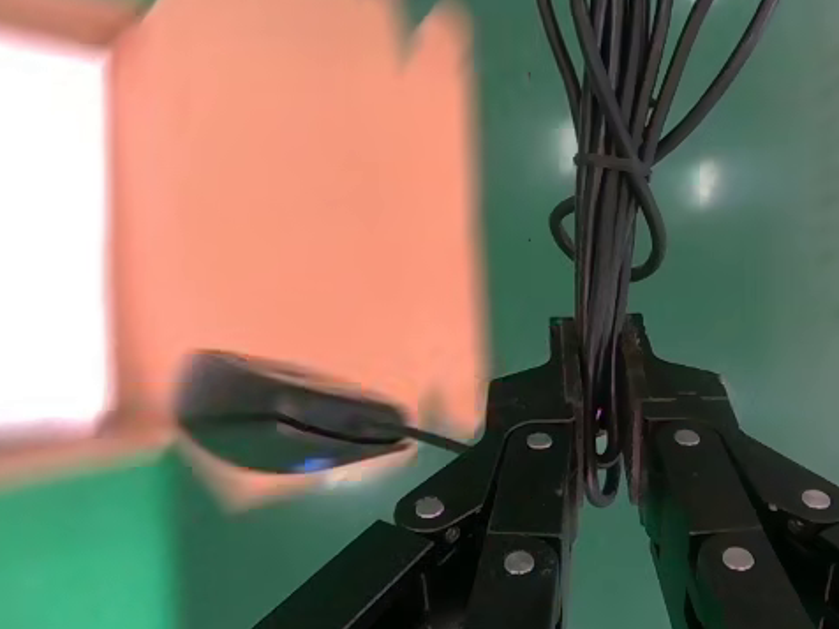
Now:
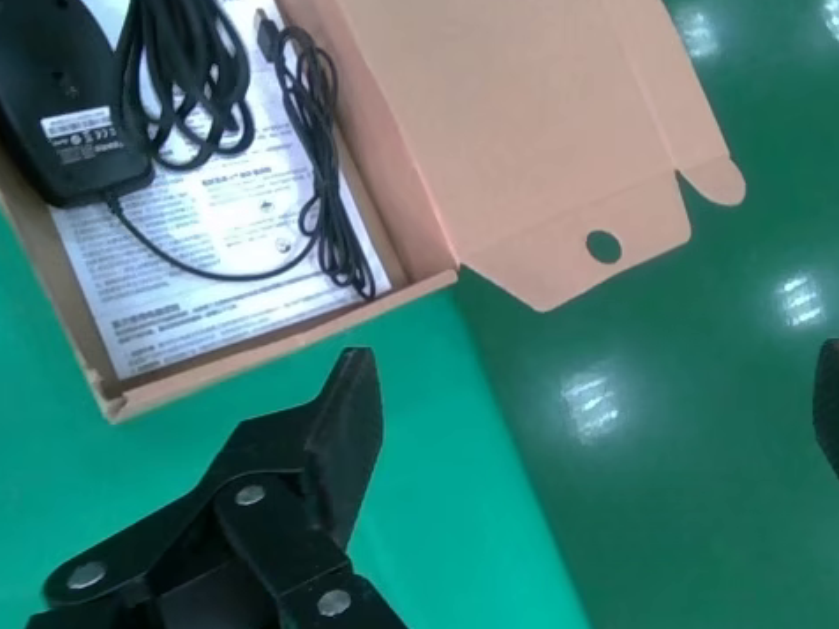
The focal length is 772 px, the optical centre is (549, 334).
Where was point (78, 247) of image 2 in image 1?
out of view
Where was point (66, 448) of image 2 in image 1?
out of view
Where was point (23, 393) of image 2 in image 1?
out of view
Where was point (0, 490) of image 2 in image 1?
out of view
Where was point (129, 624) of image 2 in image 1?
on the gripper
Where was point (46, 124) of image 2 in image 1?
out of view
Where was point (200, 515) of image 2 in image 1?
on the gripper
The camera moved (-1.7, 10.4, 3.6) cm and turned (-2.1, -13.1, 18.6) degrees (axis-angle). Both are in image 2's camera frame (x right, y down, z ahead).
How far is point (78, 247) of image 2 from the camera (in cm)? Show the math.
Same point in image 1: out of view, so can't triangulate
Depth: about 36.1 cm
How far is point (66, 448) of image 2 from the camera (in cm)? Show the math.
Same point in image 1: out of view, so can't triangulate
Depth: about 34.4 cm
